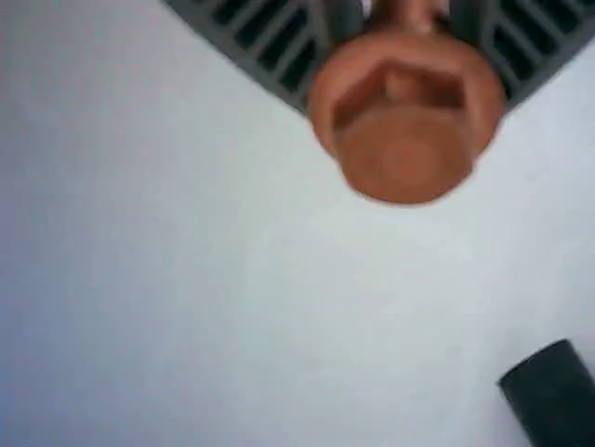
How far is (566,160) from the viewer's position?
0.204m

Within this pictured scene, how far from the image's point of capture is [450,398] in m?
0.265

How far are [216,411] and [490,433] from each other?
178mm

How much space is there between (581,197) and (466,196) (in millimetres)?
57

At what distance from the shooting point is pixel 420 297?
237 millimetres

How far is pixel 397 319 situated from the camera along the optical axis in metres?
0.243

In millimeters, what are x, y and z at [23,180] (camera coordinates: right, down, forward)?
(-132, -19, 212)

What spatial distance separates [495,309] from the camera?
0.784 feet

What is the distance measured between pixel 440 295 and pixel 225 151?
141 millimetres

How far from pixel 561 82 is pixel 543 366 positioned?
0.520 feet

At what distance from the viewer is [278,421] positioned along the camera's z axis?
274mm

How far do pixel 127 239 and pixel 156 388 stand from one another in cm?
10.3

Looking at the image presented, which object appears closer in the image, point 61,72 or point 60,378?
point 61,72

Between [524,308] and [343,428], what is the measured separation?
0.135 meters

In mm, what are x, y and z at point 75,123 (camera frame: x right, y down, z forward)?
(-100, -45, 202)

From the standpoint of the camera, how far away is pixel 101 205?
8.58 inches

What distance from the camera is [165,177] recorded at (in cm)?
21.2

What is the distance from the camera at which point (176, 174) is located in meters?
0.211

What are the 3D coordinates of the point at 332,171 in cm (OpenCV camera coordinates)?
(2.2, -2.3, 20.9)
